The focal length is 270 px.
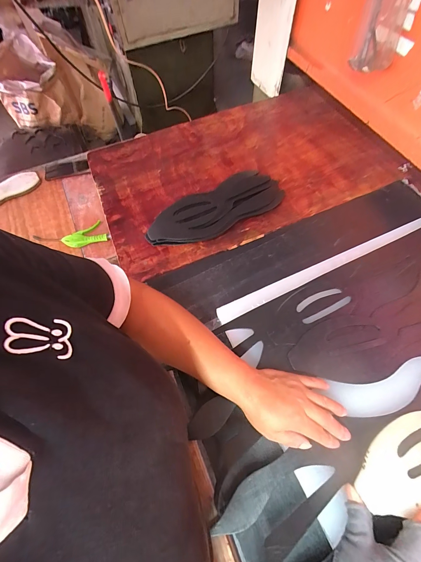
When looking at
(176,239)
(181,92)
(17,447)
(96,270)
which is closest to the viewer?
(17,447)

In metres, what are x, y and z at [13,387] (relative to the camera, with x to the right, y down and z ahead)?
(-0.106, 0.058, 0.147)

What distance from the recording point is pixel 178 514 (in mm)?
188

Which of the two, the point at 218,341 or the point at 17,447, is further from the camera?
the point at 218,341

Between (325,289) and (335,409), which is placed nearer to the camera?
(335,409)

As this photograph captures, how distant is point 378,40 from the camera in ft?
1.531

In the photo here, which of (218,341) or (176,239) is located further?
(176,239)

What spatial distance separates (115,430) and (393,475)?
1.073 ft

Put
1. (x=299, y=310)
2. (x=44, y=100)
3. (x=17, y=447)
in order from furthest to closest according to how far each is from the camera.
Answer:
(x=44, y=100)
(x=299, y=310)
(x=17, y=447)

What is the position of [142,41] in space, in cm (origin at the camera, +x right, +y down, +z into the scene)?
(-34.0, -119.1, 135.5)

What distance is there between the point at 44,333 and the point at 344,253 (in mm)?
460

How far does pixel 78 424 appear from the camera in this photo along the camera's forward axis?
0.161 metres

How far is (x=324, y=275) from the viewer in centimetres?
45.6

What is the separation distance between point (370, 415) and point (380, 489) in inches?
3.19

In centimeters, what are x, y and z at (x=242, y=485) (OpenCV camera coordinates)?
(4.0, 25.1, 33.4)

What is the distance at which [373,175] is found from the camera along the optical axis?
591mm

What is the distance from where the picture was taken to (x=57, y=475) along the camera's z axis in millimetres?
142

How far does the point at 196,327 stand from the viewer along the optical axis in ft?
1.152

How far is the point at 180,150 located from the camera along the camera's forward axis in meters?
0.671

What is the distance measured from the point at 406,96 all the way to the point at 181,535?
69.8cm

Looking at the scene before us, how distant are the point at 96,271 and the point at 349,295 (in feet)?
1.235

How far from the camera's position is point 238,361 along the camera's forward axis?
359 millimetres

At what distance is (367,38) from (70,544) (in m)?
0.731
